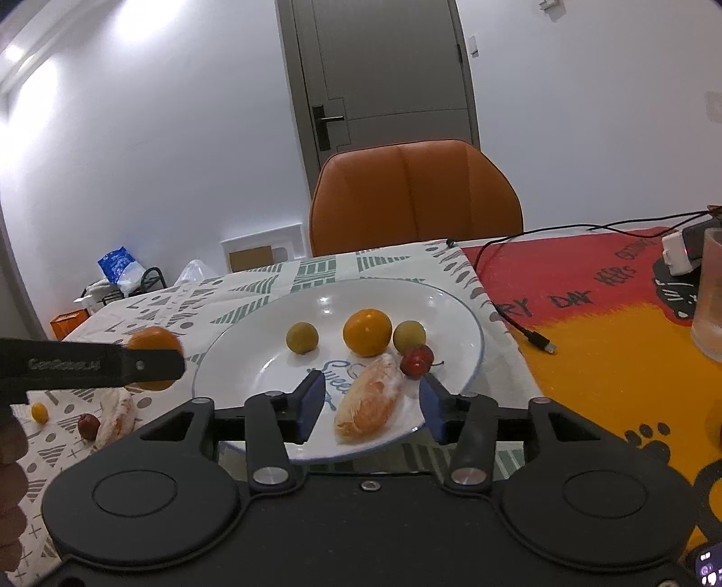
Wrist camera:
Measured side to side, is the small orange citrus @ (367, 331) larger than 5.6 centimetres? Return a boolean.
false
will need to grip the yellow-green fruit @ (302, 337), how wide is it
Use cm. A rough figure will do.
3
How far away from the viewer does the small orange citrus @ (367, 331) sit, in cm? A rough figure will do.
26
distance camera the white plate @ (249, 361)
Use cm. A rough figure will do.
27
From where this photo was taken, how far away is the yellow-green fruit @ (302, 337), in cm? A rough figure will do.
28
